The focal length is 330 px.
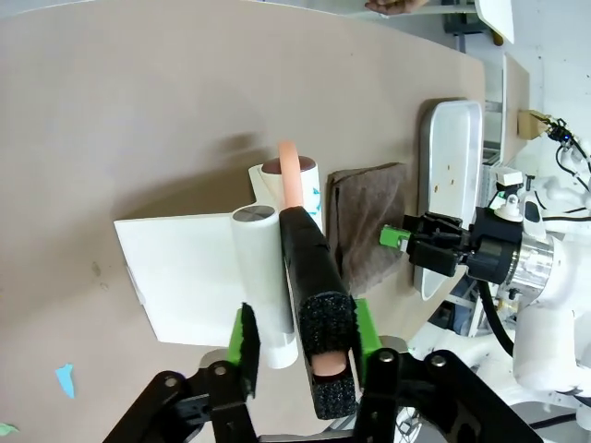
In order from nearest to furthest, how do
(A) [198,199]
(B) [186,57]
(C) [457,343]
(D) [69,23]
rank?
(D) [69,23], (B) [186,57], (A) [198,199], (C) [457,343]

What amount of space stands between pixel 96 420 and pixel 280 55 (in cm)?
34.5

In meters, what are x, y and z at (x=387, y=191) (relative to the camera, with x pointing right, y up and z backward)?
(0.112, 0.062, -0.421)

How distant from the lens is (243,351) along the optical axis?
115mm

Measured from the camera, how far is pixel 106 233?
0.19 meters

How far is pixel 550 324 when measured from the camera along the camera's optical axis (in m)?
0.34

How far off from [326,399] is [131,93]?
0.687 feet

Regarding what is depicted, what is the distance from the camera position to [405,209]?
50.8cm

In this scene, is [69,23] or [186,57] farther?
[186,57]

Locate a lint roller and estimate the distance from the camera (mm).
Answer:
(290, 197), 212 mm

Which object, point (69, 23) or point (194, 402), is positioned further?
point (69, 23)

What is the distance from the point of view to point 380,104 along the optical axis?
38.6cm

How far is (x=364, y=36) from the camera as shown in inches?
13.01

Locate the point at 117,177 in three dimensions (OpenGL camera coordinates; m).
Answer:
(-0.119, 0.039, -0.190)

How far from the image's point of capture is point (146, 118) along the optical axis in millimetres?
193

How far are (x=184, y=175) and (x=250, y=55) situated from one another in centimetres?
11.0

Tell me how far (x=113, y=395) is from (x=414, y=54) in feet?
1.79

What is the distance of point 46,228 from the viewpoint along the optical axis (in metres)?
0.16
